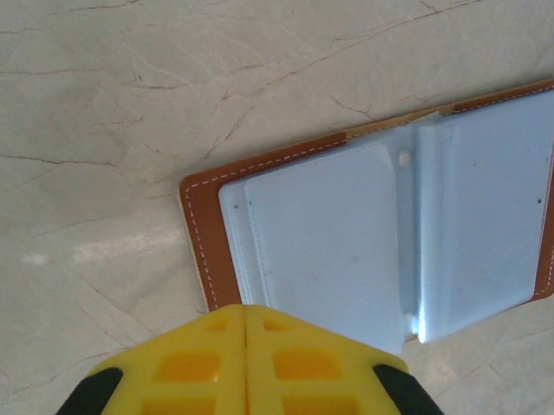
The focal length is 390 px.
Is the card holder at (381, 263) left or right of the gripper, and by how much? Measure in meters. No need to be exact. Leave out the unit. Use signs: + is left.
-0.05
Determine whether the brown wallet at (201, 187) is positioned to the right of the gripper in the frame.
No.
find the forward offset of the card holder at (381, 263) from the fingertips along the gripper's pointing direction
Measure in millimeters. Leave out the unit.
45
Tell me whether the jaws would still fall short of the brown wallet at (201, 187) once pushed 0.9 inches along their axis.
Yes.
